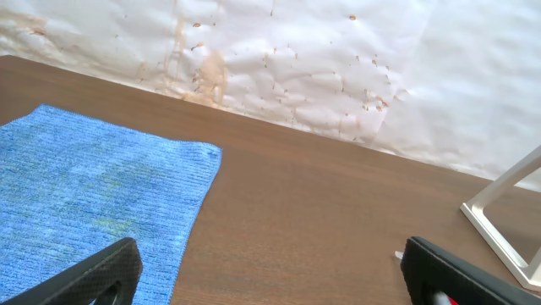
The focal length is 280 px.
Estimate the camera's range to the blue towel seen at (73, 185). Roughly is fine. approximately 311 millimeters
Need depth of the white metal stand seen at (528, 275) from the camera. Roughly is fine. approximately 367 millimeters
